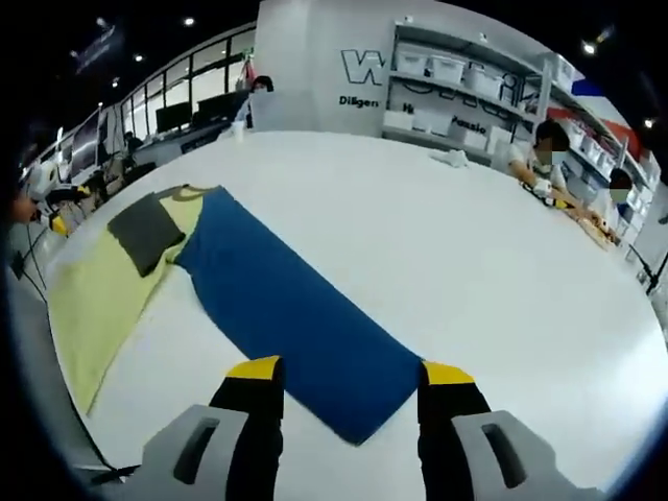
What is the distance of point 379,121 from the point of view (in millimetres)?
2162

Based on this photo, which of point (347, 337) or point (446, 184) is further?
point (446, 184)

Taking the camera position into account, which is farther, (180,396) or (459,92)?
(459,92)

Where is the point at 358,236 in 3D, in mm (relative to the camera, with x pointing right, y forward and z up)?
(16, 282, 31)

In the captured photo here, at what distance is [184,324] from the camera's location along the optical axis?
0.531 feet

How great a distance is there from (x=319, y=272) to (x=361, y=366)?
0.351 ft

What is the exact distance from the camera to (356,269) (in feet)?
0.773

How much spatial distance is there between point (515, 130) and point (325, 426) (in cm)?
300.9

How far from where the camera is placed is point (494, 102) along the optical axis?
47.72 inches

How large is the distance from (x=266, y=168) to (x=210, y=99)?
3661 millimetres

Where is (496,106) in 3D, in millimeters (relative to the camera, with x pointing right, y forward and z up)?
(1723, 1619, 1764)

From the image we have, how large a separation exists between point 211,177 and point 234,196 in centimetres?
16.5

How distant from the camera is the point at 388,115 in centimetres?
165.4

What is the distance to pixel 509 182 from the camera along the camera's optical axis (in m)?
0.681

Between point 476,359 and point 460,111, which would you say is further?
point 460,111

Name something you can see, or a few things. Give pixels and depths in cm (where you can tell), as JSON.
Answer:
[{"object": "blue template", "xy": [282, 303], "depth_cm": 19.4}, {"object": "yellow shirt", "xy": [99, 292]}]

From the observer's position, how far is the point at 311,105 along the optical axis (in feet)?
3.876

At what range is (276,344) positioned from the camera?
16.2cm
